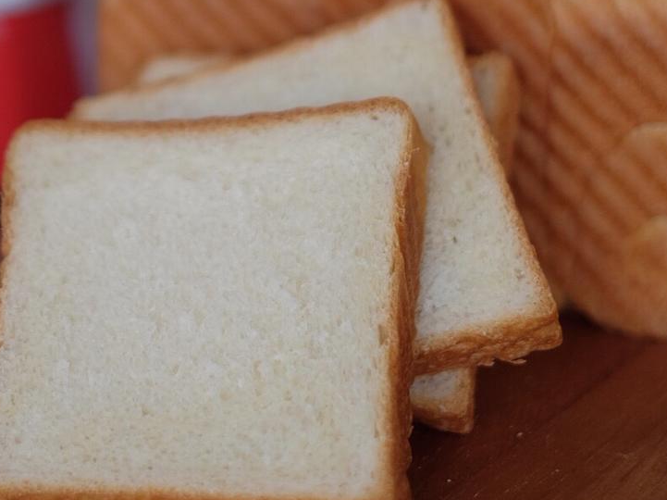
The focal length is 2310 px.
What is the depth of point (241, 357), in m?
0.57
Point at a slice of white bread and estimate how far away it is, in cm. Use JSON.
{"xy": [463, 168], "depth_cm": 61.0}
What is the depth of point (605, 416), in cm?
59.5
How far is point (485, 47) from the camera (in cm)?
65.4
